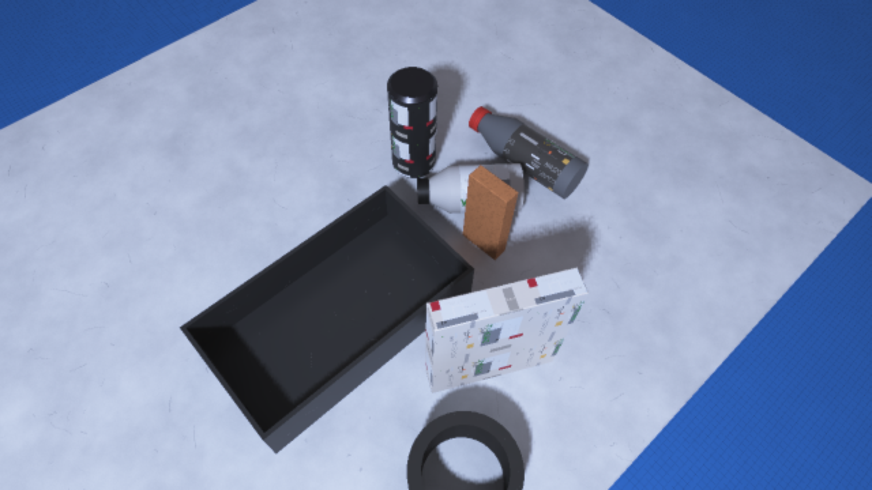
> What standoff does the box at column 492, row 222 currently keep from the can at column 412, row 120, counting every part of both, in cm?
8.8 centimeters
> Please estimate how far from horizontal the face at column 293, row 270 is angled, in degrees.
90°
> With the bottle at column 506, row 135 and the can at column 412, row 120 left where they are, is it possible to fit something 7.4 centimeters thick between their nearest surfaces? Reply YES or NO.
NO
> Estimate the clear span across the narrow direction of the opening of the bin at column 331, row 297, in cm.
13.1 centimeters
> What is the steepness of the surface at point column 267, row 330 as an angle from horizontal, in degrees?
0°
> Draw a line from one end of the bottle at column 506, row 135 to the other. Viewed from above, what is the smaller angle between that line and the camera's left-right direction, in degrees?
41°
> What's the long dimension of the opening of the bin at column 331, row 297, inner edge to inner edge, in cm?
24.3 centimeters
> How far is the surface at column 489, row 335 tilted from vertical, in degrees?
0°
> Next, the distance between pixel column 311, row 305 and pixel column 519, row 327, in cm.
24.2 centimeters
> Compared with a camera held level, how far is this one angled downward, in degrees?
59°
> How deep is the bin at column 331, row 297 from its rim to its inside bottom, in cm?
5.0 centimeters
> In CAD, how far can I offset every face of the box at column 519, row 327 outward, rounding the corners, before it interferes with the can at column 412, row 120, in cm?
23.3 centimeters
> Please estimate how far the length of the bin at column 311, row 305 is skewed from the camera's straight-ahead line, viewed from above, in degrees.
46°
